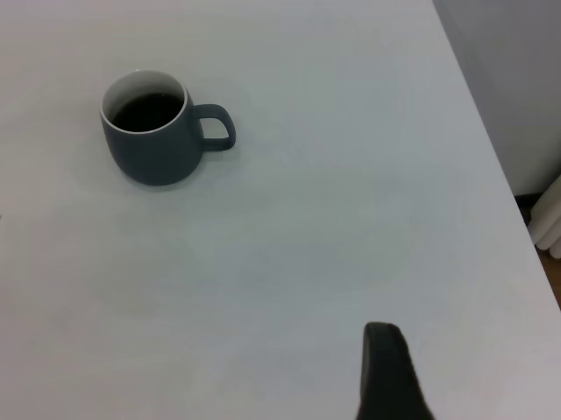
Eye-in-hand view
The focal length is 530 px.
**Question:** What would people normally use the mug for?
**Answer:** Drinking hot drinks like coffee or tea.

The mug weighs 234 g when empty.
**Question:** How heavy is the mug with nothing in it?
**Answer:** 234 g

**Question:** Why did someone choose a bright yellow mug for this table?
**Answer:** The mug is dark grey, not yellow.

**Question:** Camera distance of point (x=408, y=325), in m?
**Answer:** 0.490 meters

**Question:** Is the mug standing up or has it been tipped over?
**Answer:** The mug is standing upright.

